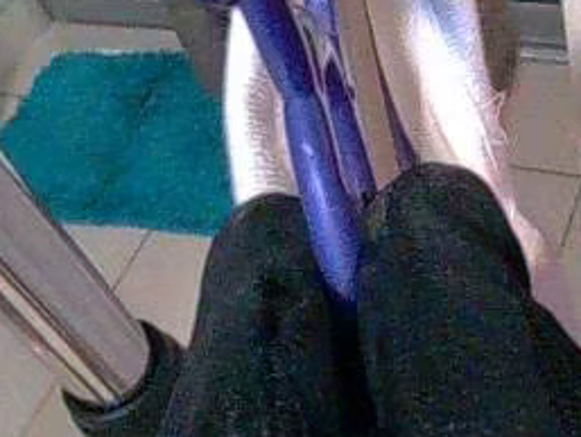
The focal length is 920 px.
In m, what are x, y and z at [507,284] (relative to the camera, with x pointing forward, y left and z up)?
(0.071, -0.017, -0.005)

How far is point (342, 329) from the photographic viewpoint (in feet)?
0.245

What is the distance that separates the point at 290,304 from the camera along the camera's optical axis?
0.073 meters

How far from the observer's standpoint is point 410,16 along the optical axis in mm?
140

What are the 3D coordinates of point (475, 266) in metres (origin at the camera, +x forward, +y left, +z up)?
(0.072, -0.014, -0.004)

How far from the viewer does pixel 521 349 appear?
0.215ft

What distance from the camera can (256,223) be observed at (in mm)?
82

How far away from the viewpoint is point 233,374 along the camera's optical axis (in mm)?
67

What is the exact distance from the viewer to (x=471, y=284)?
70mm

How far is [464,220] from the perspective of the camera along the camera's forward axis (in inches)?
3.02

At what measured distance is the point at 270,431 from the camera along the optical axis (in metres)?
0.064

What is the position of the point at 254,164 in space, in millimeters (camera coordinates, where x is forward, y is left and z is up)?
(124, 5, 8)
